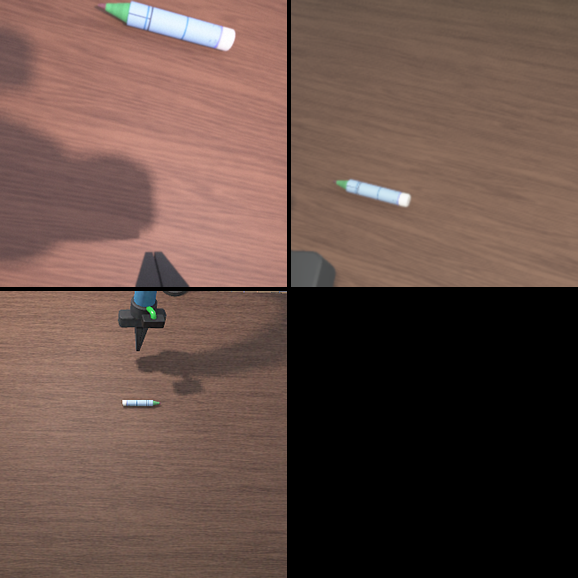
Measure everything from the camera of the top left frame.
The lateral and vertical move bringing the gripper in line with the marker @ (172, 25) is 1.7 cm right and 16.2 cm up.
The range from the camera to the marker @ (172, 25) is 18.9 cm.
